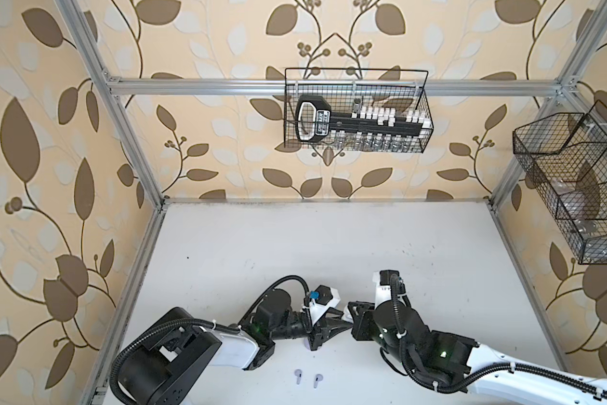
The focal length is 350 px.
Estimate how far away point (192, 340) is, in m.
0.529
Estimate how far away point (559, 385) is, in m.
0.466
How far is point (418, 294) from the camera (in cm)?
99.7
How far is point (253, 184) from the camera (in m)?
1.216
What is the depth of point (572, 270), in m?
0.921
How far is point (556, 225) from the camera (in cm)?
75.1
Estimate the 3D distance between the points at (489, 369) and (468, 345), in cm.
5.4
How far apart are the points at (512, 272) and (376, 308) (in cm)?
66.0
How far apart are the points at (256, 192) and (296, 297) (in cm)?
61.4
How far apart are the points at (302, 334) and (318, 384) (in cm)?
17.0
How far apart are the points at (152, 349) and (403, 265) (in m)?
0.772
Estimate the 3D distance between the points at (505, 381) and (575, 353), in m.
0.582
